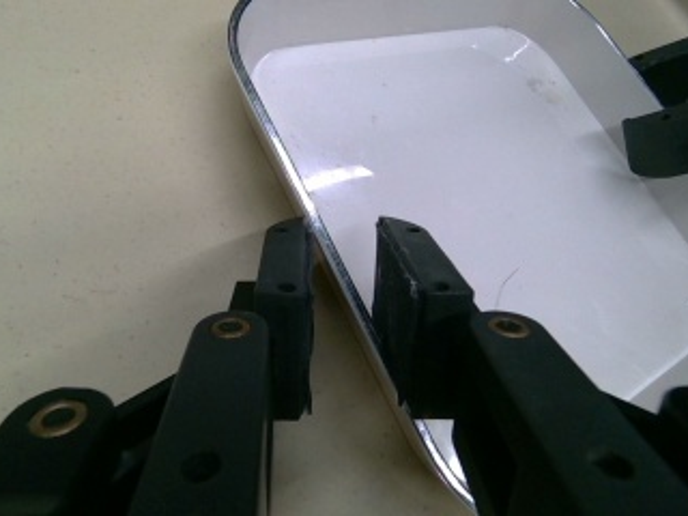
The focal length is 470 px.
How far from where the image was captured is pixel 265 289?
74mm

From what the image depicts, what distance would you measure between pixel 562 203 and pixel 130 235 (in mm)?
135

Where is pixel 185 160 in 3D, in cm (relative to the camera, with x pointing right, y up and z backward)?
(-4.0, 2.5, -11.4)

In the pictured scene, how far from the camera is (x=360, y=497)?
0.323 ft

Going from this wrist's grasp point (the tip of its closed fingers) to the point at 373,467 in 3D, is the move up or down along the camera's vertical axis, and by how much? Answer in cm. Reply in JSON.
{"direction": "down", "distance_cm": 4.4}

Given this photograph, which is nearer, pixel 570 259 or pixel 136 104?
pixel 136 104

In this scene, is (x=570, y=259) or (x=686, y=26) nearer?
(x=570, y=259)

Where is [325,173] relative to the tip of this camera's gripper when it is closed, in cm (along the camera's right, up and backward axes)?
(-0.7, 2.4, -1.0)

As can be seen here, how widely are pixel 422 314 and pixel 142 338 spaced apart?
5.8 cm

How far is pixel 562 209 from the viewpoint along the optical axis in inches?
6.30

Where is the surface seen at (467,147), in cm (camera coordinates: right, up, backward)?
(3.9, 3.6, -15.3)

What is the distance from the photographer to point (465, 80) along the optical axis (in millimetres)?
168

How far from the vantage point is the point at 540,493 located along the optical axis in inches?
1.90

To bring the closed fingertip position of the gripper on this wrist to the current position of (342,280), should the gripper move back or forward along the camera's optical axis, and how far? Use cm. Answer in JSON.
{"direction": "back", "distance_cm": 2.0}

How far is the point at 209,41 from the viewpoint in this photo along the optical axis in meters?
0.133

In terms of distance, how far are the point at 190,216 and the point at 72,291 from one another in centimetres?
3.1

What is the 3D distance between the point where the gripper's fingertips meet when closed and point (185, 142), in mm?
53

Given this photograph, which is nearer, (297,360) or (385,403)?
(297,360)

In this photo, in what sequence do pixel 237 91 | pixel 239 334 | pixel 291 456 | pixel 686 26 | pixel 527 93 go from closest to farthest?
pixel 239 334 → pixel 291 456 → pixel 237 91 → pixel 527 93 → pixel 686 26

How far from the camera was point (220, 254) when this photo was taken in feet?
0.355

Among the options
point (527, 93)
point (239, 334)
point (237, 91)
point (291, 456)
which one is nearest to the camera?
point (239, 334)

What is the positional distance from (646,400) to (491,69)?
12.0 centimetres

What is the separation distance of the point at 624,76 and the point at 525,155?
0.184ft

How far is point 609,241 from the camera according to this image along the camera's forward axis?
16.2 centimetres

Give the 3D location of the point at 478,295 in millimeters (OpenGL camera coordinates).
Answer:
(35, -10, -126)

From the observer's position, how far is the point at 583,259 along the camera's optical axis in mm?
152

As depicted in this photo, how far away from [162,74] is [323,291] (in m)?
0.073
